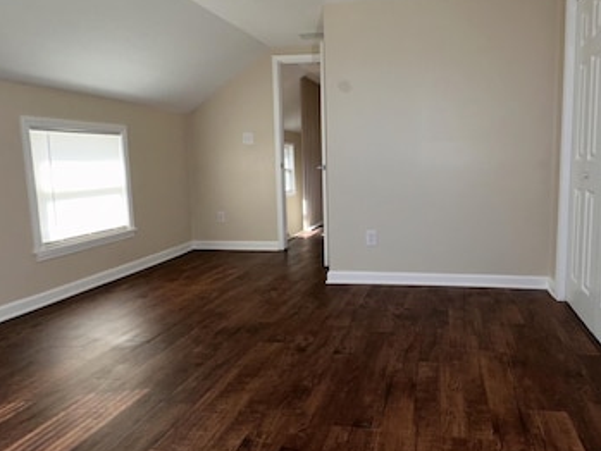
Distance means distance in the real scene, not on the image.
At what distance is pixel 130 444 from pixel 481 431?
1.28m

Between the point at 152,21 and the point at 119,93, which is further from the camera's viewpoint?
the point at 119,93

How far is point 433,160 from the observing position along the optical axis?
3098 millimetres

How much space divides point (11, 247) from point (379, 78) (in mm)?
2778

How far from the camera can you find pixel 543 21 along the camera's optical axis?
2.66 metres

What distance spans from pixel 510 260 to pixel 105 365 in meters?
2.67

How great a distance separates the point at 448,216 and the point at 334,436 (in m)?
2.02

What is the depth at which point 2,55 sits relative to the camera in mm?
2869

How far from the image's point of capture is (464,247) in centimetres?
313

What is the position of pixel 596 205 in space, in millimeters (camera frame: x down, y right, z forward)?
(-106, 1633, 2063)

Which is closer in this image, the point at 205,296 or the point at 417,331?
the point at 417,331

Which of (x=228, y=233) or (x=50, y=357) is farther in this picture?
(x=228, y=233)

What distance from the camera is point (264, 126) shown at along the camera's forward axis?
4.67m

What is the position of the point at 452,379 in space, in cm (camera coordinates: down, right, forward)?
(71, 71, 189)

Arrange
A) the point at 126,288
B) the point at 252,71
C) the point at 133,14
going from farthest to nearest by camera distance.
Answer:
the point at 252,71
the point at 126,288
the point at 133,14

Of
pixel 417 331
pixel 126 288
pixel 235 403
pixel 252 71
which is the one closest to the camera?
pixel 235 403

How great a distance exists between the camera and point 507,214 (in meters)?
2.98

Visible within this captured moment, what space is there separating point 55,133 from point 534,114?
11.8ft

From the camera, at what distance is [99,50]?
3.22 meters

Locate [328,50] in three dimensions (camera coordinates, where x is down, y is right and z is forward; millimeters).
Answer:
(-1332, 235, 3174)

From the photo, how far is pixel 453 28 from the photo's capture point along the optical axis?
113 inches

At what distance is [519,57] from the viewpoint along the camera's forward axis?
2758mm

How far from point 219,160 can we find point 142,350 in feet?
9.05
